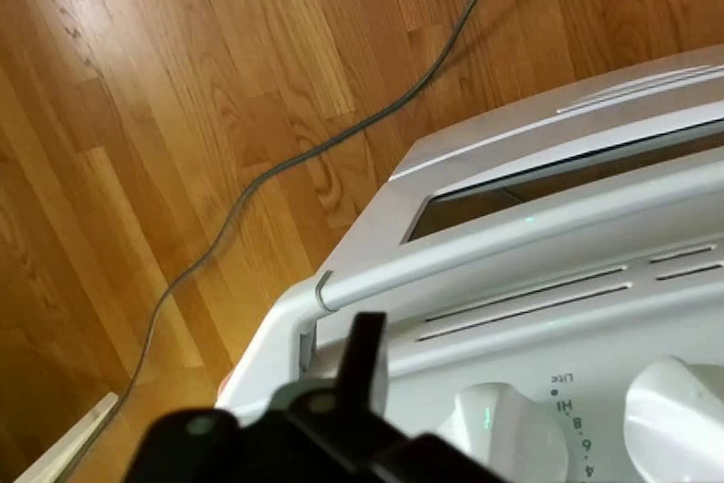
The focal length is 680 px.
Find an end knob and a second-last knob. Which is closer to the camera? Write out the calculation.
End knob: at (512, 431), depth ≈ 23.2 cm
Second-last knob: at (701, 428), depth ≈ 21.0 cm
Comparison: 21.0 < 23.2
Answer: second-last knob
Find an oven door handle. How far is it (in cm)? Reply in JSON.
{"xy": [673, 198], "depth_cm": 29.2}
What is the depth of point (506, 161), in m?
0.642
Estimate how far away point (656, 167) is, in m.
0.308
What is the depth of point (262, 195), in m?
1.193
